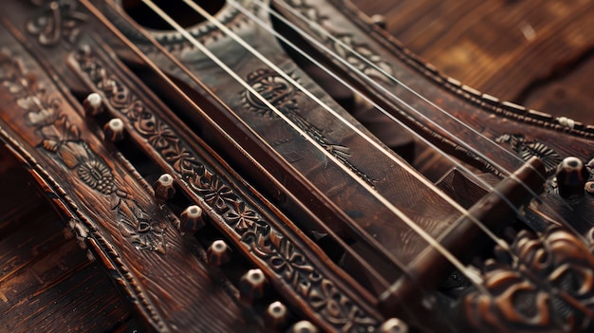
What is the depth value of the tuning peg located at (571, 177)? 37.9 centimeters
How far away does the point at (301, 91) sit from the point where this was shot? 42.4 centimeters
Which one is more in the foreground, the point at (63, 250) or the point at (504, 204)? the point at (504, 204)
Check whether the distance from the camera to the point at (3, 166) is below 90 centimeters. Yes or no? yes
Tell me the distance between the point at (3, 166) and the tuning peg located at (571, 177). 24.7 centimeters
